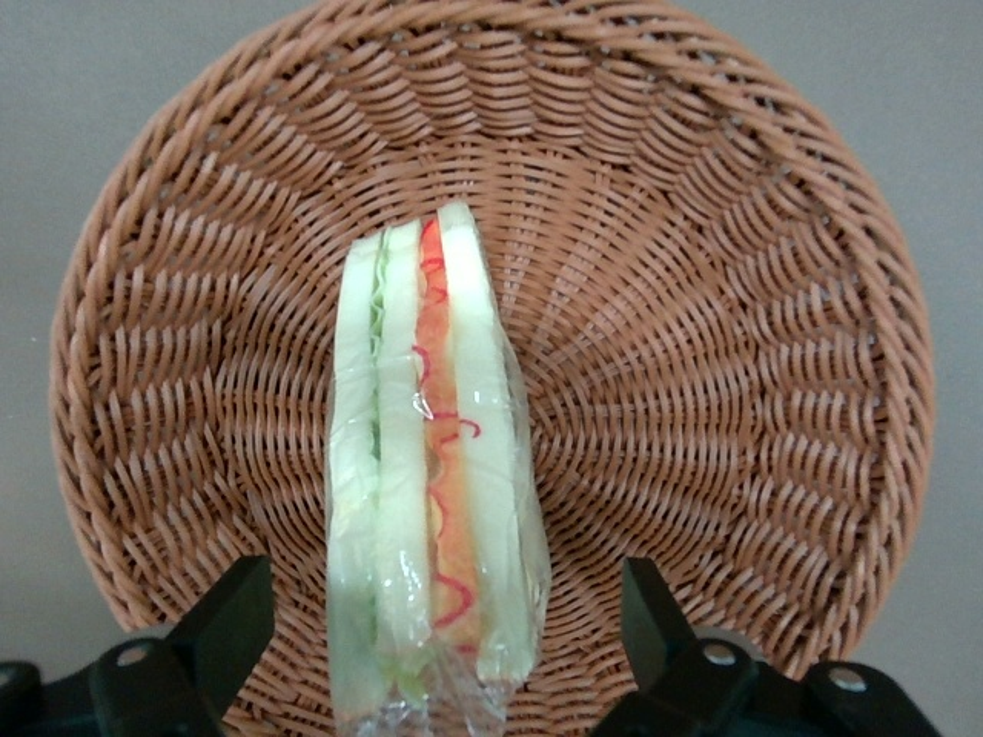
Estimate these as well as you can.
Operator: If this photo were mirrored side-to-side, on which side of centre would the basket near column 738, row 383 be: left or right?
Robot: left
Operator: Moving the basket near column 738, row 383 which way, right or left, would make it more off-centre in the picture?
Robot: right
